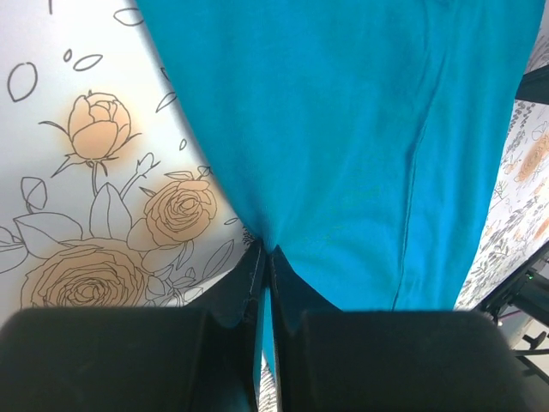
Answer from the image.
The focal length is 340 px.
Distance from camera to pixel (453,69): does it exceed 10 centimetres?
Yes

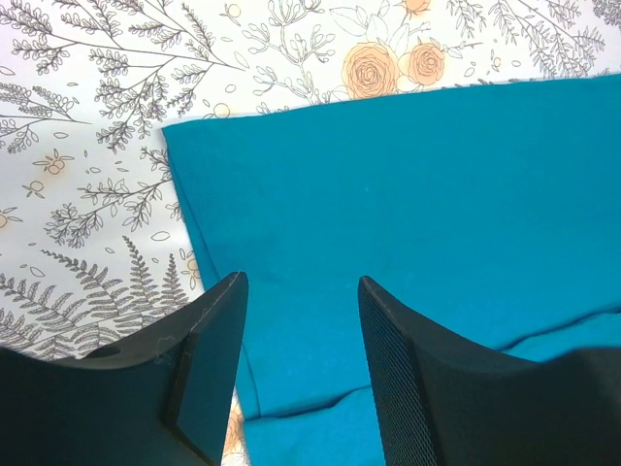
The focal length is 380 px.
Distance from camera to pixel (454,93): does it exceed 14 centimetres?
Yes

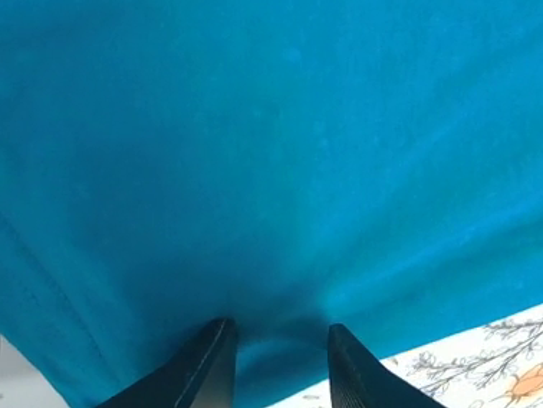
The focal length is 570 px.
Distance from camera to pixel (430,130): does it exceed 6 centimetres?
Yes

